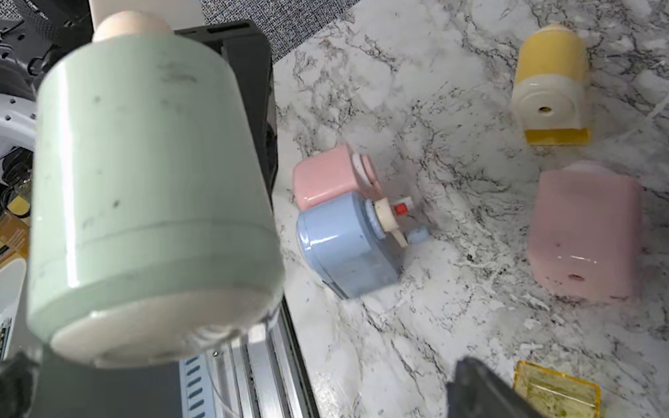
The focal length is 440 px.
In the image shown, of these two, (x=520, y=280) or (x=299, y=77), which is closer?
(x=520, y=280)

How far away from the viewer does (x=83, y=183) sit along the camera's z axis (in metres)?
0.077

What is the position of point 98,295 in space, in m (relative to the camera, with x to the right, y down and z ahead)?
(-0.042, 0.015, 0.076)

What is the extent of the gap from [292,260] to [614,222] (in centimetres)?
29.0

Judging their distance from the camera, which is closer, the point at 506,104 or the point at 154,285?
the point at 154,285

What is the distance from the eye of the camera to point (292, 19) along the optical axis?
0.743m

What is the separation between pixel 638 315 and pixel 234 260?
0.358m

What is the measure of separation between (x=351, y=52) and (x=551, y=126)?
1.038 ft

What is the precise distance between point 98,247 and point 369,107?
521mm

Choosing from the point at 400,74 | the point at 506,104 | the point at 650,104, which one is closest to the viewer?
the point at 650,104

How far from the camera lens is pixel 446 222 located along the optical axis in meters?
0.456

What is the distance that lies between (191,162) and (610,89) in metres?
0.470

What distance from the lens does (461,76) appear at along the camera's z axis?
1.749 feet

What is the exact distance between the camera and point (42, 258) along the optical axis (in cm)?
7.8

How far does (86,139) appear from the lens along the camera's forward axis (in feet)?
0.261

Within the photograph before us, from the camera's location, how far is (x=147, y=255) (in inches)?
3.03

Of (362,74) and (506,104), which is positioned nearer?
(506,104)

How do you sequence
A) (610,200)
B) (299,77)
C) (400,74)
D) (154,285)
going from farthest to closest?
(299,77) → (400,74) → (610,200) → (154,285)

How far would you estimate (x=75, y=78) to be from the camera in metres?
0.084

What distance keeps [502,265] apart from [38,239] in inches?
15.31

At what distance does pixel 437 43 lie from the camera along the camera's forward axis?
0.575 meters

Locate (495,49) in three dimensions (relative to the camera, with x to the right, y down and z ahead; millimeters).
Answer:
(177, -173, 533)

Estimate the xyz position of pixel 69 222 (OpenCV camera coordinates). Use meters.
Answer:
(-0.050, 0.003, 0.077)
